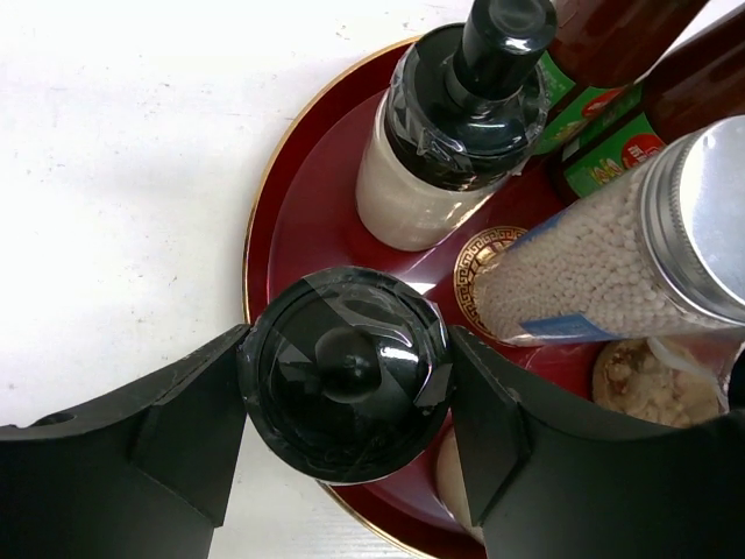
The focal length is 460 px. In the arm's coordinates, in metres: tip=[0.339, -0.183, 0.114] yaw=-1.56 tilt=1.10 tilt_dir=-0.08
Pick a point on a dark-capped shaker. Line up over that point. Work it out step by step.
Dark-capped shaker: at (346, 370)
Spot straight below the gripper: (349, 336)
Error right in the image ≈ -0.006 m
Error up in the image ≈ -0.012 m
Image right, in the arm's axes = (cos(yaw), sin(yaw)) = (cos(-1.56), sin(-1.56)) = (0.011, -1.000)
Image up, in the arm's axes = (-sin(yaw), cos(yaw)) = (1.000, 0.011)
Move = error right * image right + error up * image up = -0.006 * (0.011, -1.000) + (-0.012) * (1.000, 0.011) = (-0.012, 0.006) m
Target = tip + move = (0.339, -0.183) + (-0.012, 0.006) = (0.327, -0.177) m
Distance to move = sqrt((-0.012)^2 + 0.006^2) = 0.013 m
Lined up to begin with (within 0.02 m)? 0.013 < 0.02, so yes
